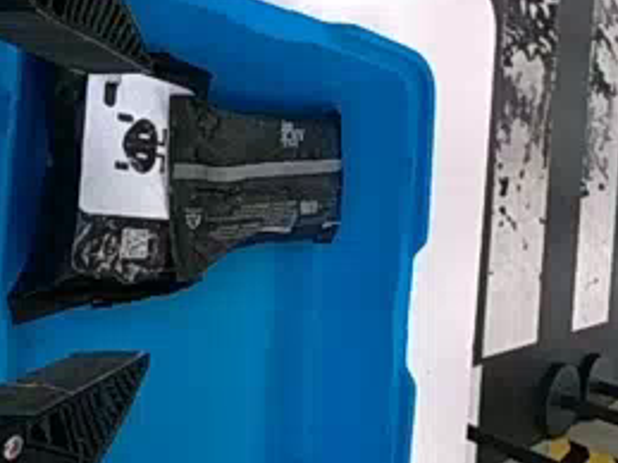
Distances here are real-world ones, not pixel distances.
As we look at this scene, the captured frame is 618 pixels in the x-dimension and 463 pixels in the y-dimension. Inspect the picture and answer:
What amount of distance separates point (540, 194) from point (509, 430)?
96.5cm

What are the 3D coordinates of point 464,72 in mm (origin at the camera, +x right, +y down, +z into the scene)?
(139, -142, 450)

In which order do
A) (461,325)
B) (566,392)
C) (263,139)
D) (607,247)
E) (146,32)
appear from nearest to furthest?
(146,32)
(263,139)
(461,325)
(566,392)
(607,247)

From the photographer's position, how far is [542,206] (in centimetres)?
208.0

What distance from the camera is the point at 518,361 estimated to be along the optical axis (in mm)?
2062

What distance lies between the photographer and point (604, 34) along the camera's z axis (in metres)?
2.329

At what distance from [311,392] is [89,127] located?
0.767 ft

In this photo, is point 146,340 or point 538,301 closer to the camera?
point 146,340

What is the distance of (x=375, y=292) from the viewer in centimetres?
33.1

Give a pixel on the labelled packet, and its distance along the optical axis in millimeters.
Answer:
[122,163], 228 millimeters

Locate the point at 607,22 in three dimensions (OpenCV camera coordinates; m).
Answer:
(1.420, -0.995, 2.344)

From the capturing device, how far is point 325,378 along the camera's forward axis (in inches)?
14.07

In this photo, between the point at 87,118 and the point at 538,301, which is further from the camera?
the point at 538,301

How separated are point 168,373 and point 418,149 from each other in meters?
0.200

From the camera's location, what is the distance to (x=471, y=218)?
474mm

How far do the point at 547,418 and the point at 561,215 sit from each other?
88.1 cm

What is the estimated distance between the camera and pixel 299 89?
12.33 inches

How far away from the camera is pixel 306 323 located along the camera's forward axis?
36.4 centimetres
